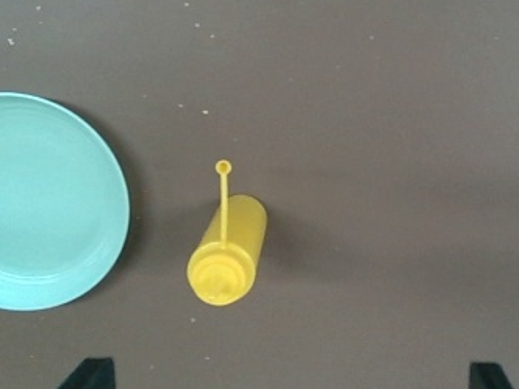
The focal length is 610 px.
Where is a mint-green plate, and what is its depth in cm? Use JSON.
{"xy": [13, 199], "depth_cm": 54.9}
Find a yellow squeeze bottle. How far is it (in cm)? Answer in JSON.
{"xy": [225, 258], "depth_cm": 41.9}
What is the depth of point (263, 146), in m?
0.56
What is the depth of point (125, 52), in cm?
53.5
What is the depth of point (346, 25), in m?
0.54
